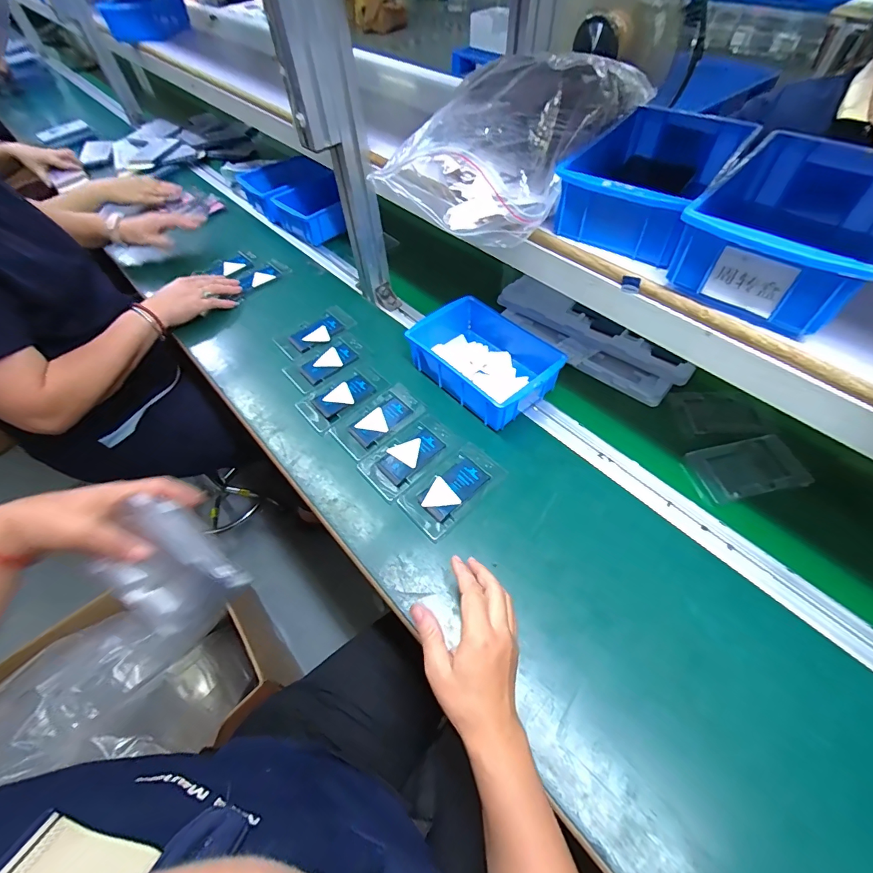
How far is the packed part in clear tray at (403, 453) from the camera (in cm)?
56.3
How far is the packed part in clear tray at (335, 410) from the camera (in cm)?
63.0
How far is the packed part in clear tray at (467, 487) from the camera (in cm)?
52.9
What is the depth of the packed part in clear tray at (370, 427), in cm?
60.4
